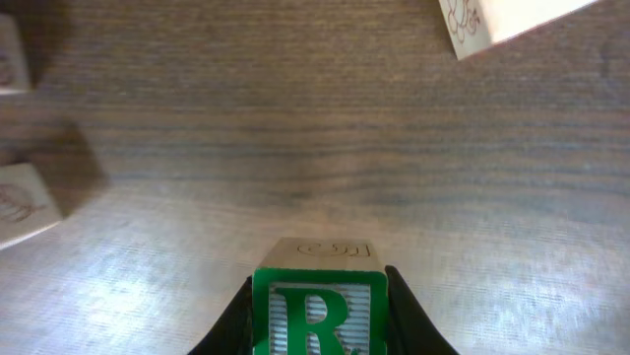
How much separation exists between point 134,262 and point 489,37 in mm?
169

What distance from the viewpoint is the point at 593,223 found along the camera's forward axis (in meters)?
0.125

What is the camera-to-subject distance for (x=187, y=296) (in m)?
0.151

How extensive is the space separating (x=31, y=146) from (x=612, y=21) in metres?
0.242

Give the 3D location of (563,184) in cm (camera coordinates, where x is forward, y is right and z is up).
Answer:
(12.3, 9.6, -0.3)

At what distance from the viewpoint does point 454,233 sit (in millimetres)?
131

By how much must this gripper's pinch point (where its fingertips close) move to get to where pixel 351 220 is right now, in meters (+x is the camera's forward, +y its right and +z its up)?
(0.040, 0.016, 0.016)

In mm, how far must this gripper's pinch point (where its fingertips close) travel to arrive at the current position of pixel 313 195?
48

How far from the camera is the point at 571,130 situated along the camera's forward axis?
0.120 metres

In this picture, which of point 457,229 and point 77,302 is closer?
point 457,229

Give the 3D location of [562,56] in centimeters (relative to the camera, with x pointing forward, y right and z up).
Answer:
(11.6, 9.0, 4.4)

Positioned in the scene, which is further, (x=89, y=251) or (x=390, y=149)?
(x=89, y=251)

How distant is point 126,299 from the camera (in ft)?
0.508

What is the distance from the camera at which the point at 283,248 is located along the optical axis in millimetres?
98

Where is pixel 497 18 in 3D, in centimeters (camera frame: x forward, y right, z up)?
(8.9, 5.1, 4.5)

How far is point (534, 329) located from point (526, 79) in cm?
10.4

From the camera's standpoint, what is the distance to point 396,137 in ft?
0.418

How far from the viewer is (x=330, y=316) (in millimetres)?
76

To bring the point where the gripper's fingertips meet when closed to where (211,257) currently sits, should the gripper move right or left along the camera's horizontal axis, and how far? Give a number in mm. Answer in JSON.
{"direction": "left", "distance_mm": 47}

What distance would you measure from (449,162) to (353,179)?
0.126 ft

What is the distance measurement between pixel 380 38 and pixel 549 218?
9.7cm

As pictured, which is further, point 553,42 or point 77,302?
point 77,302

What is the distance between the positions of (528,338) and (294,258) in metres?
0.119

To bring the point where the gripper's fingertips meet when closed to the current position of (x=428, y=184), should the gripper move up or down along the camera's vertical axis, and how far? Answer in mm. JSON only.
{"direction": "up", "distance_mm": 31}

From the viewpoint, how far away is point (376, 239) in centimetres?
13.6
